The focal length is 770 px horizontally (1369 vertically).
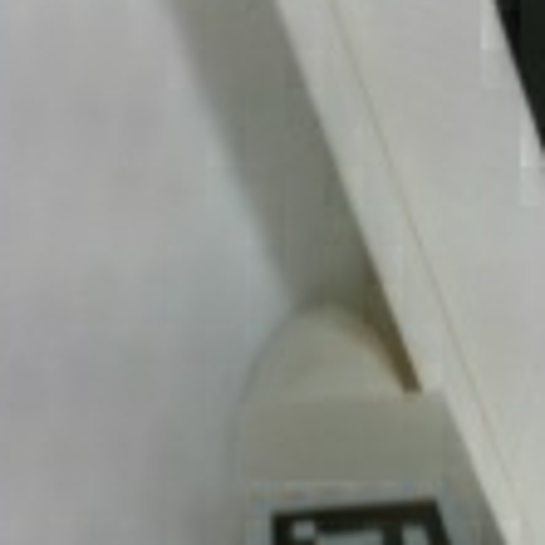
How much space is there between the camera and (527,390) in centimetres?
12.0

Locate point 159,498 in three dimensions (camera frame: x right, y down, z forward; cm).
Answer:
(-2.1, 2.4, 14.7)

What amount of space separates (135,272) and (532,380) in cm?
7.1

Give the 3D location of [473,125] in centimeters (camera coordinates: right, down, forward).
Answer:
(3.1, -1.3, 11.6)

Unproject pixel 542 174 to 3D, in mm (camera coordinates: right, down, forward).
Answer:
(42, -9, 117)

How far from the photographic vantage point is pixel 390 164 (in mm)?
117

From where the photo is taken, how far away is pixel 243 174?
14.2 cm

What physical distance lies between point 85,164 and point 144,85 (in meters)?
0.01

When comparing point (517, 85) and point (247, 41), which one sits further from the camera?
point (247, 41)

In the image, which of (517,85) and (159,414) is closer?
(517,85)

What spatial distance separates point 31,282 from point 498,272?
0.267ft

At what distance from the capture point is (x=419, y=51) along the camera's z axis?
0.12 meters

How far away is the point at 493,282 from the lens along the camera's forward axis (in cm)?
11.9

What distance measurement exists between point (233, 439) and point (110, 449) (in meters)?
0.02

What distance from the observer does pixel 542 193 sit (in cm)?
11.7

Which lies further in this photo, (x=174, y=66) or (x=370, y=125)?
(x=174, y=66)

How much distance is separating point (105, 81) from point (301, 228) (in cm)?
3.8

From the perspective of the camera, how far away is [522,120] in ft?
0.38

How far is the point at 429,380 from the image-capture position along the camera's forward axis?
12.0 cm

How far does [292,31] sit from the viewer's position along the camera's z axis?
0.375 ft
